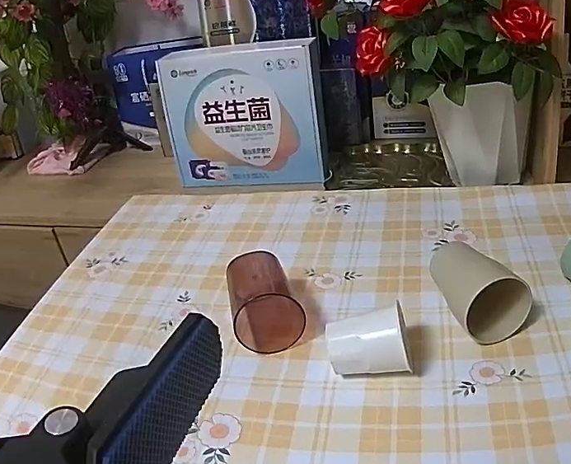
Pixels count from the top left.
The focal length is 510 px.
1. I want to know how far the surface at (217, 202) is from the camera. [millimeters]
About 802 mm.
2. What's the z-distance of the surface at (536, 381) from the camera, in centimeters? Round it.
About 39 cm.
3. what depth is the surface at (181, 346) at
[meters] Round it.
About 0.10 m.
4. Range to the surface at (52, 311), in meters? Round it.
About 0.61 m.
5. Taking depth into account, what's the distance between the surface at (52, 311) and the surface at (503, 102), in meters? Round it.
About 0.67 m.
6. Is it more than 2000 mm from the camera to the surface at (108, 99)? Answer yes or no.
No.
